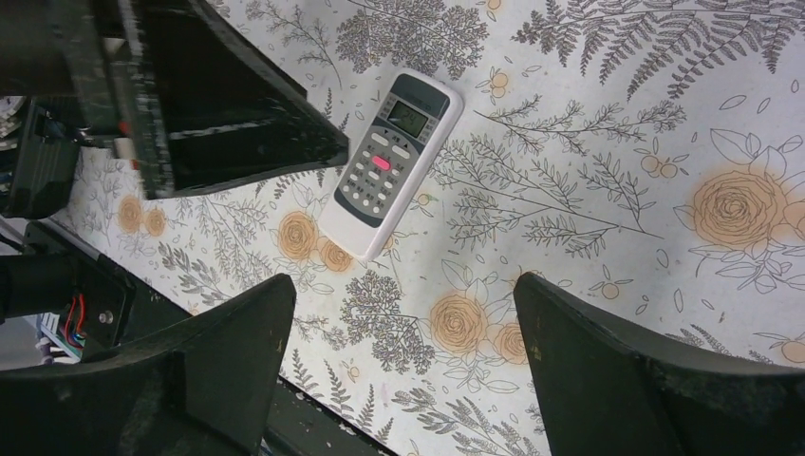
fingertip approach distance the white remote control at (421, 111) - 155 millimeters
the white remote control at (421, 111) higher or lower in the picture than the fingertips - Higher
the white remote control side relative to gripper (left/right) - Right
